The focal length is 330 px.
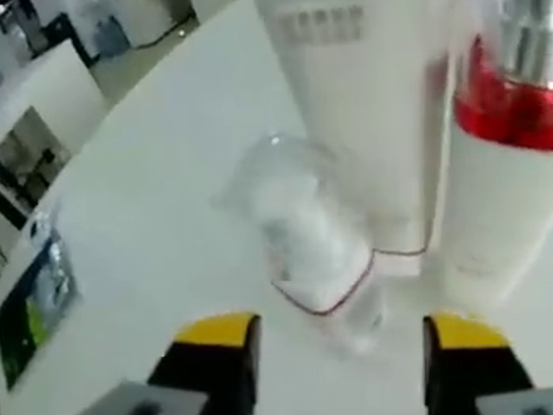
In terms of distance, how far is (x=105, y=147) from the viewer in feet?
1.250

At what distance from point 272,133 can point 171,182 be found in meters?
0.100

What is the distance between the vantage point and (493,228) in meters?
0.084

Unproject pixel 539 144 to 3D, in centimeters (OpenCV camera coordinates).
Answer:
(5.8, -1.3, 5.6)

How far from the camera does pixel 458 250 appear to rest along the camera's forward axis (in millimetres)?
105

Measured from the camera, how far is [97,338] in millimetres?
213

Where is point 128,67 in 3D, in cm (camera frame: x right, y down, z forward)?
(-156.9, -135.3, 292.8)

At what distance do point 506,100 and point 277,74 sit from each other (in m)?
0.309

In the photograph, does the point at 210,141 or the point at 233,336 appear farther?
the point at 210,141

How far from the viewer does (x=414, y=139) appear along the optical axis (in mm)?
87

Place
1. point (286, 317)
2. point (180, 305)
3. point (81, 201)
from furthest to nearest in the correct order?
point (81, 201) → point (180, 305) → point (286, 317)

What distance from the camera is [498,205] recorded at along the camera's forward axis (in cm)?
7.6

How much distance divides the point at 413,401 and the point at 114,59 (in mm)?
4294

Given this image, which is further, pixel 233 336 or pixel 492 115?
pixel 233 336

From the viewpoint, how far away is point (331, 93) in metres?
0.085

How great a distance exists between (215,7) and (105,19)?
1.827m

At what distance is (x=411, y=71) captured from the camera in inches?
2.79

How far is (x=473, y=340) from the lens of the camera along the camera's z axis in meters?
0.089

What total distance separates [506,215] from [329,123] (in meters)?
0.058

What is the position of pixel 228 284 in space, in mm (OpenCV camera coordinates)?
(-31, 49, 205)

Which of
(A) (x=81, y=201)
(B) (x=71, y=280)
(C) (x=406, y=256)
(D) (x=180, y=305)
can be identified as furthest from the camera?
(A) (x=81, y=201)
